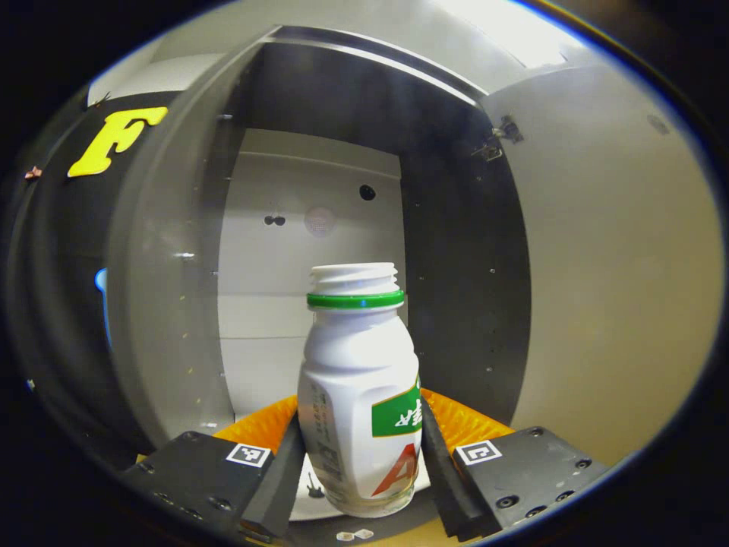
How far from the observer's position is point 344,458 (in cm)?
6.9

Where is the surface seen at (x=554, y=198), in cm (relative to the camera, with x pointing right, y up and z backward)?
(22.4, 10.1, -20.8)

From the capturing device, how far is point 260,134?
15.53 inches

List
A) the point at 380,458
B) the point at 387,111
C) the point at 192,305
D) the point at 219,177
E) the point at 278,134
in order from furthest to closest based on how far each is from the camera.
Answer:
the point at 278,134 → the point at 387,111 → the point at 219,177 → the point at 192,305 → the point at 380,458

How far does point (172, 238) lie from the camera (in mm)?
113

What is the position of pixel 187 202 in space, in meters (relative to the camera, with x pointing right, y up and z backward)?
(-0.128, 0.060, -0.136)

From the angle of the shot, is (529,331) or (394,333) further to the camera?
(529,331)

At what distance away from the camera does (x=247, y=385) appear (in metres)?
0.336

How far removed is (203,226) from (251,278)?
17.6cm

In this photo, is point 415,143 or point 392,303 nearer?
point 392,303

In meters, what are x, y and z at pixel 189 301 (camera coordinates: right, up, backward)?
(-0.142, -0.026, -0.160)

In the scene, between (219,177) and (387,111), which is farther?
(387,111)

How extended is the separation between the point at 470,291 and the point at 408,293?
16.0cm

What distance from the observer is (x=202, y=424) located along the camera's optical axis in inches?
4.75

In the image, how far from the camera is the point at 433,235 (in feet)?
1.406

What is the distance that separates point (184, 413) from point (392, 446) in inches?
4.84

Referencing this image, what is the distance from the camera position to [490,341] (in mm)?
304

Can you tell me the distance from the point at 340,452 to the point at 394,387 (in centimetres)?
3.9

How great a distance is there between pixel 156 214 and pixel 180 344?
9.9cm

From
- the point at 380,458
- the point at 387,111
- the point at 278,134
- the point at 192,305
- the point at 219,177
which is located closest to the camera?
the point at 380,458

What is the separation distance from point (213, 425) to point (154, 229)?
203 millimetres

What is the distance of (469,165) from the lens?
1.099ft

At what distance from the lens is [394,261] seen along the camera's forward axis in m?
0.490
